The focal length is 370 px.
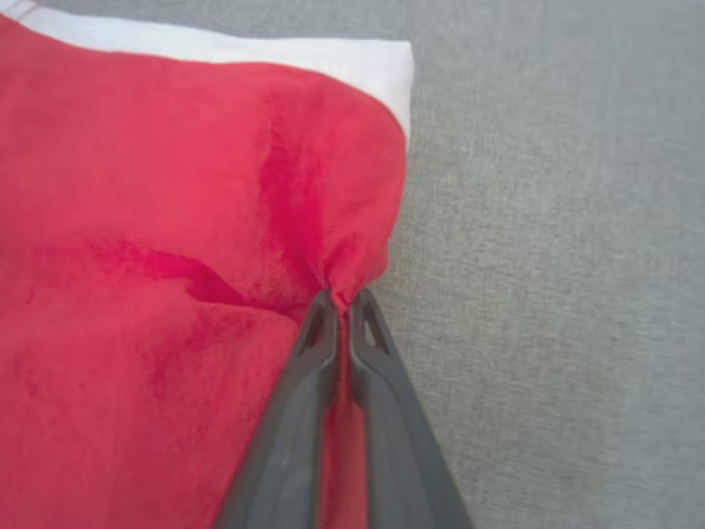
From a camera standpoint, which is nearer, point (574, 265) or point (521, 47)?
point (574, 265)

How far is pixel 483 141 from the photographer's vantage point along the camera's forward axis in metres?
0.156

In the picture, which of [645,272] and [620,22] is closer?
[645,272]

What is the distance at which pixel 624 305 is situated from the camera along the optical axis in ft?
0.445

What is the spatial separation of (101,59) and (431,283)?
0.495 ft

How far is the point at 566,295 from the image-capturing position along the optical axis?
0.136 meters

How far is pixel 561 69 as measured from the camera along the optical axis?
0.172 metres

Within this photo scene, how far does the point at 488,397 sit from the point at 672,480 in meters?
0.073

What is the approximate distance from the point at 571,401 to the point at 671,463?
1.69 inches

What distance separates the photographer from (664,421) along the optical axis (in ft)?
0.408

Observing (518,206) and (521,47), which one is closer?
(518,206)

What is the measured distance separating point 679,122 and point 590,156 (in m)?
0.054

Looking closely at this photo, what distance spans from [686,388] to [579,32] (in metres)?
0.170

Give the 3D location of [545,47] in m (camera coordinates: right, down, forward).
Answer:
(0.092, -0.103, 0.177)

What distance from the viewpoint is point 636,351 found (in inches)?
5.15

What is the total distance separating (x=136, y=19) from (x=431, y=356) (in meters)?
0.198

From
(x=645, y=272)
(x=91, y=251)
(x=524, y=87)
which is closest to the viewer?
(x=91, y=251)

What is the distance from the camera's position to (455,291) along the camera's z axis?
13.6cm

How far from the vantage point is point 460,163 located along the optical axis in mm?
152

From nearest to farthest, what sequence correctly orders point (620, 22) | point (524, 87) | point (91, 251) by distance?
point (91, 251) < point (524, 87) < point (620, 22)

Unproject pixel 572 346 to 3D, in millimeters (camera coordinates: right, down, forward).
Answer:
(81, 30, 131)

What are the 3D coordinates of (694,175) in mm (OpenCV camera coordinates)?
(149, -39, 155)

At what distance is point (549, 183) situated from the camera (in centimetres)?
15.0
